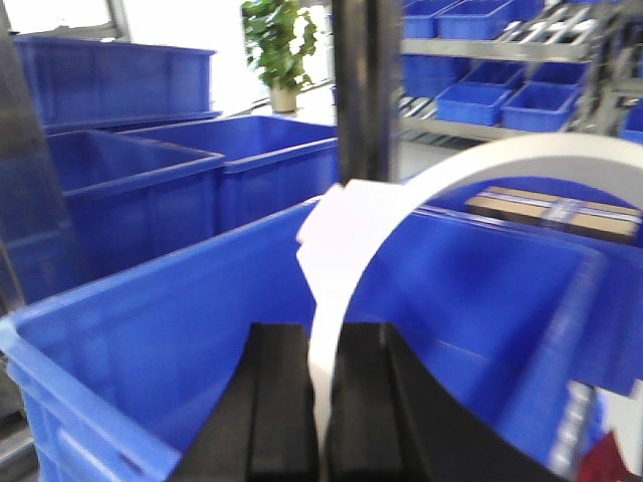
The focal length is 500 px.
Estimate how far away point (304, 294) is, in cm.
62.1
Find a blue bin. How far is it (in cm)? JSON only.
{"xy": [85, 82], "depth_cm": 112.7}
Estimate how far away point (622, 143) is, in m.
0.10
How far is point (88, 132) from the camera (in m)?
0.92
